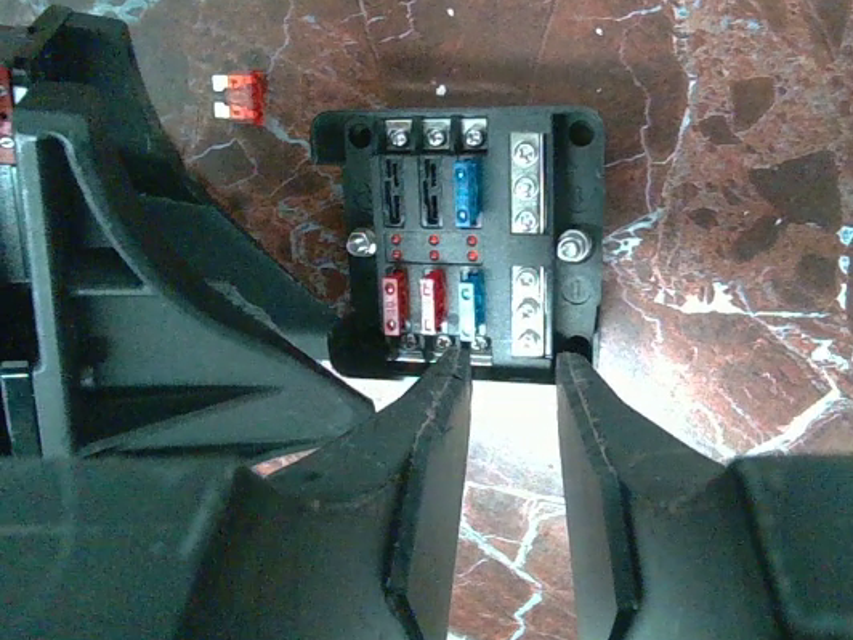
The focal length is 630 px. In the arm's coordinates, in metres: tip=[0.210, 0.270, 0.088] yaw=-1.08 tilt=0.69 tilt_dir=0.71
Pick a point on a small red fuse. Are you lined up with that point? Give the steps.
Small red fuse: pixel (393, 283)
Going straight down, the gripper lands at: (526, 316)
Offset right in the image ~ -0.042 m
Offset up in the image ~ 0.009 m
Image right, in the arm's axes = (cos(yaw), sin(yaw)) = (cos(-1.08), sin(-1.08)) = (0.471, -0.882)
Image up, in the arm's axes = (-sin(yaw), cos(yaw)) = (0.882, 0.471)
Move = offset right * image right + offset up * image up = -0.042 * (0.471, -0.882) + 0.009 * (0.882, 0.471) = (-0.012, 0.041) m
New position = tip + move = (0.210, 0.270) + (-0.012, 0.041) = (0.198, 0.311) m
Length of the move = sqrt((-0.012)**2 + 0.041**2) = 0.043 m
Lined up (within 0.02 m)? 0.043 >= 0.02, so no
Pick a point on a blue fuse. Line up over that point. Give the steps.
Blue fuse: pixel (465, 169)
Going straight down, the gripper lands at: (526, 316)
Offset right in the image ~ -0.017 m
Offset up in the image ~ 0.044 m
Image right, in the arm's axes = (cos(yaw), sin(yaw)) = (cos(-1.08), sin(-1.08)) = (0.471, -0.882)
Image up, in the arm's axes = (-sin(yaw), cos(yaw)) = (0.882, 0.471)
Move = offset right * image right + offset up * image up = -0.017 * (0.471, -0.882) + 0.044 * (0.882, 0.471) = (0.031, 0.036) m
New position = tip + move = (0.210, 0.270) + (0.031, 0.036) = (0.241, 0.306) m
Length of the move = sqrt(0.031**2 + 0.036**2) = 0.048 m
Lined up before moving (within 0.02 m)? 0.048 >= 0.02, so no
